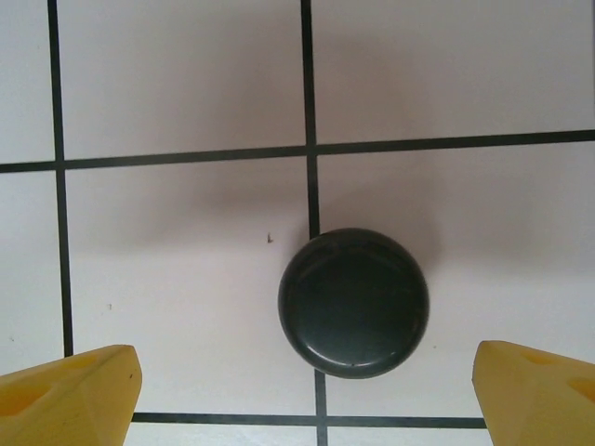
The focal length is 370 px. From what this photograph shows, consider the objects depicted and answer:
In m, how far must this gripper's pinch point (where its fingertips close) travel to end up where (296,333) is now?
0.03

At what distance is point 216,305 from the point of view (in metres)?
0.14

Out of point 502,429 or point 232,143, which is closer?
point 502,429

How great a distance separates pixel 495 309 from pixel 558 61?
89mm

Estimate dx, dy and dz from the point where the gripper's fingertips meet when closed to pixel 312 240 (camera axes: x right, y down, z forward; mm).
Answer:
(3, -30, 31)

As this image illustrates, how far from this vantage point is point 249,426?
138 mm

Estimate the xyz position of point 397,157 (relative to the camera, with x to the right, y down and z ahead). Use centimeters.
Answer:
(3.6, -2.5, 13.2)

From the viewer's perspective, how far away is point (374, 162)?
13.2 centimetres

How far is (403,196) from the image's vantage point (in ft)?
0.43

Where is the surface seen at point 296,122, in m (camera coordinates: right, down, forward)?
(0.000, -0.038, 0.135)

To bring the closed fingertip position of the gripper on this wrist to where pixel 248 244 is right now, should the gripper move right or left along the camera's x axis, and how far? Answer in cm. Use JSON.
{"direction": "left", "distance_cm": 2.0}

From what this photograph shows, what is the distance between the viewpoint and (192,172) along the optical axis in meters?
0.14

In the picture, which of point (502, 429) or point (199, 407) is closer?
point (502, 429)

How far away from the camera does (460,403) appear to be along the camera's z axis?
0.428ft

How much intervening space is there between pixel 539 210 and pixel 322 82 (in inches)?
3.51

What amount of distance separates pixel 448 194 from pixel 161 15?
5.00 inches

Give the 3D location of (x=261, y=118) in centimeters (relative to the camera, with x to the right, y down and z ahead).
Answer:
(-1.3, -4.0, 13.6)

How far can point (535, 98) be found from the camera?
127 mm

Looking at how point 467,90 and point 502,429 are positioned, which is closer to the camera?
point 502,429

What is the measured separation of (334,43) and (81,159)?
0.351ft

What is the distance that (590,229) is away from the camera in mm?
126

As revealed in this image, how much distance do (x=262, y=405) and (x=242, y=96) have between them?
4.58 inches

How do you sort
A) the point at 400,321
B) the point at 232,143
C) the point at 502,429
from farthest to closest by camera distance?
1. the point at 232,143
2. the point at 400,321
3. the point at 502,429

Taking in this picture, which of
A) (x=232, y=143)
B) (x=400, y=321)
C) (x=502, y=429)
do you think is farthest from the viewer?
(x=232, y=143)

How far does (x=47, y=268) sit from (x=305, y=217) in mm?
105

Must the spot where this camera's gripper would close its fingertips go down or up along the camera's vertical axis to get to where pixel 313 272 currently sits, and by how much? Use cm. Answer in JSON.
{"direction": "up", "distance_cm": 2.0}

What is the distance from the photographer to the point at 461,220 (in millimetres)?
130
